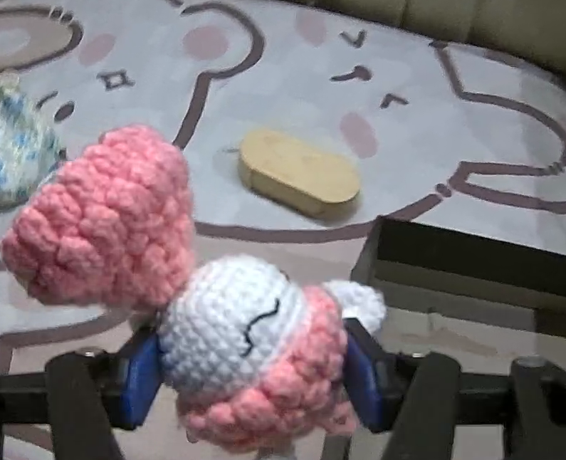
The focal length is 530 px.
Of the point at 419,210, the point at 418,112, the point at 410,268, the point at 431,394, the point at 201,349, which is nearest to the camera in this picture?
the point at 431,394

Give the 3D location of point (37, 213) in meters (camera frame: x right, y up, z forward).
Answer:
(-0.052, 0.003, 0.104)

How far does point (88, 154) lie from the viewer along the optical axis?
112 millimetres

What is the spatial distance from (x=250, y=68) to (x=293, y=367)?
0.387 m

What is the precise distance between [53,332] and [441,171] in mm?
314

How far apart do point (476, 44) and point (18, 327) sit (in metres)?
0.491

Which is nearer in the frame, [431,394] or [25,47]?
[431,394]

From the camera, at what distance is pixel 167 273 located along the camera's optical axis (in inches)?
4.59

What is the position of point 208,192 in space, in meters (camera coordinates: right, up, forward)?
(-0.054, 0.027, 0.385)

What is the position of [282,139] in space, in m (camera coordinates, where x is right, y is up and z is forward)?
(0.000, 0.066, 0.388)

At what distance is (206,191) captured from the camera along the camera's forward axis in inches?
15.21

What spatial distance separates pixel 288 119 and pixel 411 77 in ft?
0.432

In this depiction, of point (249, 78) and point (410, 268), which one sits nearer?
point (410, 268)

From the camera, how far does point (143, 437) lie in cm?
28.8

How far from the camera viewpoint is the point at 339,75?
46.2cm

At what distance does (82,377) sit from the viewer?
8.6 cm

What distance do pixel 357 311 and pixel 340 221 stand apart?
9.77 inches

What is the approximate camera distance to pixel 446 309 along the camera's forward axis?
34.9cm

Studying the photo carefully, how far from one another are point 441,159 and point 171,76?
242mm

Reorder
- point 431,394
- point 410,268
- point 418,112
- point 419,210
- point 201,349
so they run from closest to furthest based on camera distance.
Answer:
point 431,394 → point 201,349 → point 410,268 → point 419,210 → point 418,112

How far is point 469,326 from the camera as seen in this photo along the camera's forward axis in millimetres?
344

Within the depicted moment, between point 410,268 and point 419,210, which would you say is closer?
point 410,268

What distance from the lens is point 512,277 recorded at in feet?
1.084
